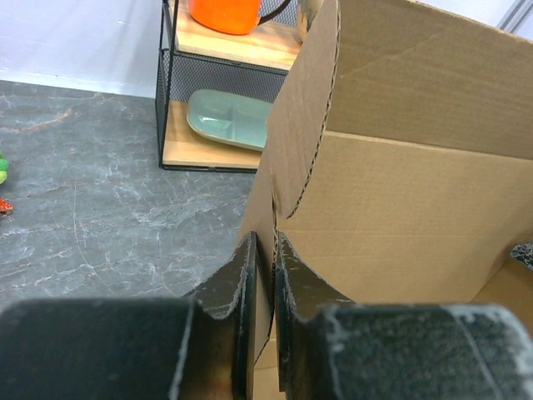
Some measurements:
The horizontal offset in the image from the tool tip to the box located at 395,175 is 7.3 centimeters to the right.
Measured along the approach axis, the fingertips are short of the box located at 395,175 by 4.9 centimeters.
